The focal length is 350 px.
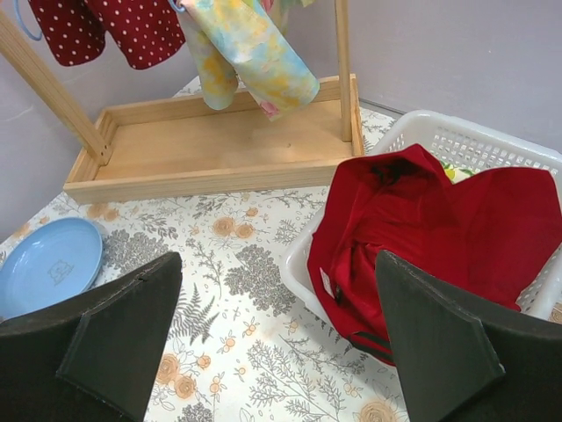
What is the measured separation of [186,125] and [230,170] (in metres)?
0.241

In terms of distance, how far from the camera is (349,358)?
0.449 meters

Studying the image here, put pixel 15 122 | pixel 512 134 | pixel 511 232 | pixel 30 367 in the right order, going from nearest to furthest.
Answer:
pixel 30 367
pixel 511 232
pixel 512 134
pixel 15 122

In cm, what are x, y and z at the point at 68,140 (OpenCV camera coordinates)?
(-46.4, -16.2, 74.3)

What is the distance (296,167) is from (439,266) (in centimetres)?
28.6

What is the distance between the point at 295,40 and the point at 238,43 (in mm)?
443

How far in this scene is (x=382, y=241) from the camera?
15.57 inches

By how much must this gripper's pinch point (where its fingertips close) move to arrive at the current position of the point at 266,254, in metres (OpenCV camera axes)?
(-0.022, 0.044, 0.407)

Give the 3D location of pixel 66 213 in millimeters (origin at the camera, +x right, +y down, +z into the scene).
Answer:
(-436, -4, 693)

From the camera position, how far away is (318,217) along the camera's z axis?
453 mm

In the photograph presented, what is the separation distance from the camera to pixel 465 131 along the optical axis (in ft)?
1.654

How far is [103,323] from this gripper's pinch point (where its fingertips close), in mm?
78

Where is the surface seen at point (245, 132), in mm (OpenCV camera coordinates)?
(-75, -172, 718)

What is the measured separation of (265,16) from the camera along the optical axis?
349 mm

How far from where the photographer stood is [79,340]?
0.245ft

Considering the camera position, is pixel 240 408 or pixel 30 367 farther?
pixel 240 408

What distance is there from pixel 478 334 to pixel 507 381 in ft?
0.034

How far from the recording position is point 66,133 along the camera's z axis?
734 mm

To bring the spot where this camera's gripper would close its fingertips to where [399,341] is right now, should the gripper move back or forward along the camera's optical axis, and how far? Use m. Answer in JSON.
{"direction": "back", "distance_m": 0.029}

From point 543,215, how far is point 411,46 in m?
0.368

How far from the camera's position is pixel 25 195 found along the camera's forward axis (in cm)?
72.3

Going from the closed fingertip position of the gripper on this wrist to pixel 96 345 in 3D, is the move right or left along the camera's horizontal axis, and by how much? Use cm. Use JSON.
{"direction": "left", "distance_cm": 4.2}

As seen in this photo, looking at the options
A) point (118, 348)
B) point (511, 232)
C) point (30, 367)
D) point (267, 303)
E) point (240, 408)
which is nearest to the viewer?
point (30, 367)

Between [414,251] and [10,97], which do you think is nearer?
[414,251]

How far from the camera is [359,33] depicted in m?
0.637

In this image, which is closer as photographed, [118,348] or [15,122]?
[118,348]

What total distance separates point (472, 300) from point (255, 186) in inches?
21.51
